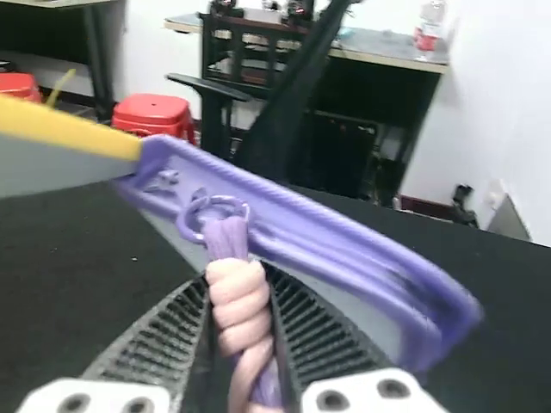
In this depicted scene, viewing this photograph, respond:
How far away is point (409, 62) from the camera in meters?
1.34

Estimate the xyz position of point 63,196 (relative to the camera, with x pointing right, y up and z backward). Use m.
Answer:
(-0.220, 0.006, -0.415)

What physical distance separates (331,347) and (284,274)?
33 mm

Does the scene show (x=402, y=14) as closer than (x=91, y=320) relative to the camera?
No

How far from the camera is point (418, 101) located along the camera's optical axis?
1523 millimetres

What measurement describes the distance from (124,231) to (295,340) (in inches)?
12.58

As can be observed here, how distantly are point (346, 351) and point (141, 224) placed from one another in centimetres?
33.4

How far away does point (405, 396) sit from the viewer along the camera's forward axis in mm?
75

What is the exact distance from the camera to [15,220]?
0.38 meters

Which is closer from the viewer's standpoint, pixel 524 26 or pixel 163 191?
pixel 163 191

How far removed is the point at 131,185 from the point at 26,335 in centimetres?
20.2

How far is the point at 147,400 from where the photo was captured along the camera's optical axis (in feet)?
0.23

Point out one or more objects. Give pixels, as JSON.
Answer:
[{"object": "pouch", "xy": [344, 253]}]

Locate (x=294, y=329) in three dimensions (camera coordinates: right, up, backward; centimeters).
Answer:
(0.6, -3.2, -9.8)

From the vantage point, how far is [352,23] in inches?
66.55

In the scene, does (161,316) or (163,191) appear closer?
(161,316)

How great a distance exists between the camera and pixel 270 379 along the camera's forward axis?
11.1cm

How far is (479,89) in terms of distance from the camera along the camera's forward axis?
149.2 cm
